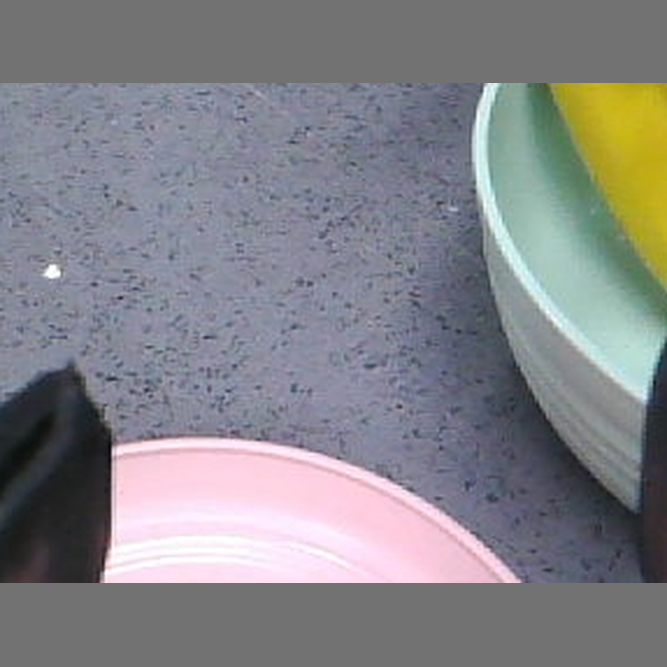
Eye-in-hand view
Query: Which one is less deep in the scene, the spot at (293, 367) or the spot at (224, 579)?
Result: spot at (224, 579)
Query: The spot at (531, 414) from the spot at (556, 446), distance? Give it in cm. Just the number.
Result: 1.3
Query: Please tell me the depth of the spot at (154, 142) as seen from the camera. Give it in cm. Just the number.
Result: 42.0
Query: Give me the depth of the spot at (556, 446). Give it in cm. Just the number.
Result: 33.0
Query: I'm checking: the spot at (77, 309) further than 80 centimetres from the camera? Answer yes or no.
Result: no
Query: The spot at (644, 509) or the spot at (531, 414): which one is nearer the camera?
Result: spot at (644, 509)
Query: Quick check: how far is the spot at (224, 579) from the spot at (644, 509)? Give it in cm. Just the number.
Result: 19.5
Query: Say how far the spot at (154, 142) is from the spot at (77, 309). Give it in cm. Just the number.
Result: 8.3
